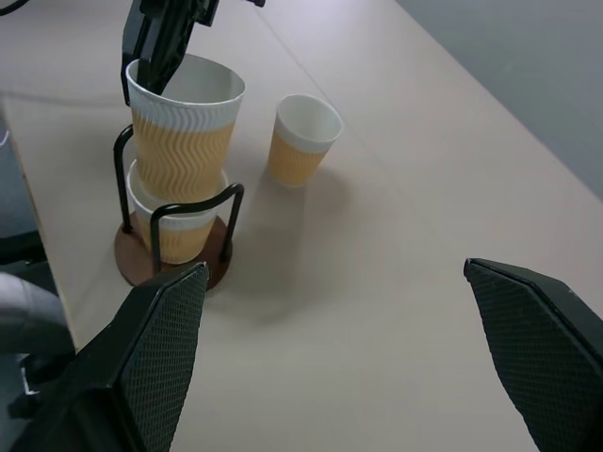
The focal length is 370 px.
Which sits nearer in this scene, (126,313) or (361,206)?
(126,313)

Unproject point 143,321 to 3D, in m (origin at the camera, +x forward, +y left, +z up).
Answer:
(0.068, 0.028, -0.017)

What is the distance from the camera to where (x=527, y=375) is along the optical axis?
7.6cm

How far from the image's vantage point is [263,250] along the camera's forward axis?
0.379 m

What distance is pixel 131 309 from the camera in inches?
2.83

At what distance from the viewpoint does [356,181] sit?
0.480 meters

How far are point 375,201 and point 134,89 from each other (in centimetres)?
33.1

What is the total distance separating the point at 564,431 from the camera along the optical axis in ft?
0.217

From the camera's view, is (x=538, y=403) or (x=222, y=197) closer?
(x=538, y=403)

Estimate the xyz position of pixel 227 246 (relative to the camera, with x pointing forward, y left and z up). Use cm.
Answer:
(33.0, 6.1, -1.8)

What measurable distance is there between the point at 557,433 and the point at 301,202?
14.62 inches

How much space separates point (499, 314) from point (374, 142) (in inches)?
18.68

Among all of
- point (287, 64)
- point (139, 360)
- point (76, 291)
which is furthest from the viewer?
point (287, 64)

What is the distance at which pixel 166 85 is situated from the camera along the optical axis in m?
0.240

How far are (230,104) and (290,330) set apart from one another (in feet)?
0.701

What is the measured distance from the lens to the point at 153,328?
6.7 centimetres

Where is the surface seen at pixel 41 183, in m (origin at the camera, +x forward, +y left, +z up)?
(0.345, 0.239, 0.041)

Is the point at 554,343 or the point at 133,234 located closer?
the point at 554,343

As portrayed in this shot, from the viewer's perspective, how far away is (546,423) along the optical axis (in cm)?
7.0

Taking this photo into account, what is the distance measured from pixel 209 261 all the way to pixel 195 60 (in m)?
0.174

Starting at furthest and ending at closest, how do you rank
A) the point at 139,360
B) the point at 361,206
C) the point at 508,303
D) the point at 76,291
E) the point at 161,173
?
the point at 361,206 > the point at 76,291 > the point at 161,173 > the point at 508,303 > the point at 139,360

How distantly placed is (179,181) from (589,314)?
0.226m

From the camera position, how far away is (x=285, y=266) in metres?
0.378
